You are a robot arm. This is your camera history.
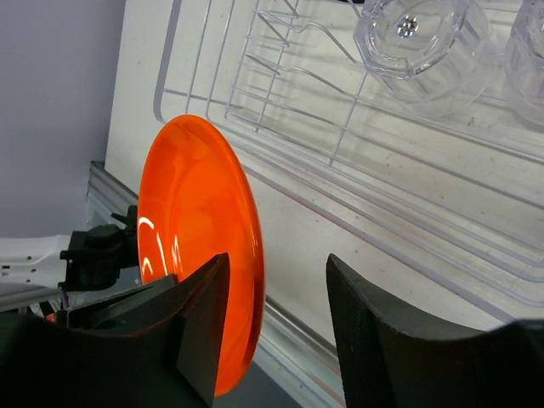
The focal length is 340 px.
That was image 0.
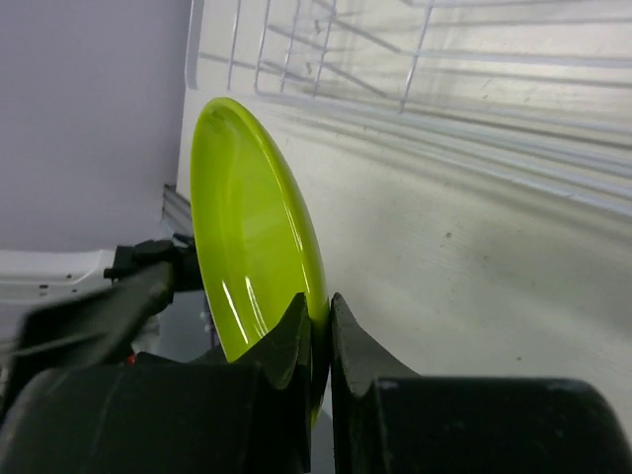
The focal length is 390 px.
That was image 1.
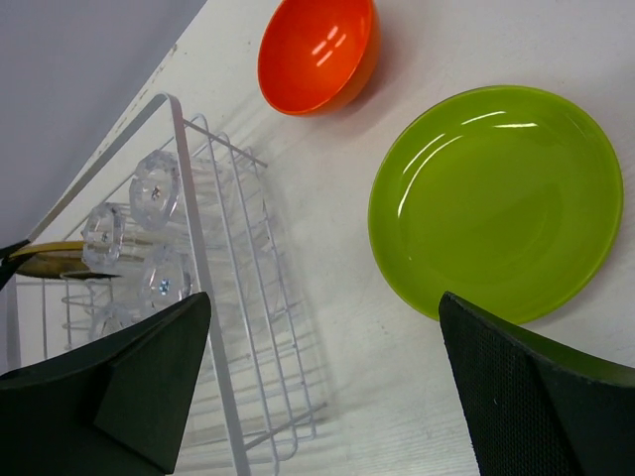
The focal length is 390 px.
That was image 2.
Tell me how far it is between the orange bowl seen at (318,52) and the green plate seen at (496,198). 198 millimetres
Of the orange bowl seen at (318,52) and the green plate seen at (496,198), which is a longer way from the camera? The orange bowl
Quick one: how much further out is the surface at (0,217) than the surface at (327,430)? 452 millimetres
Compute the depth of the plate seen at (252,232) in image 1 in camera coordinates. 208 millimetres
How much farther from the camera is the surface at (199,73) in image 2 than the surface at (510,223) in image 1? 244 millimetres
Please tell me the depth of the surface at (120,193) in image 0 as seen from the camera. 653 millimetres
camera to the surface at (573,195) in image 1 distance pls 208 millimetres
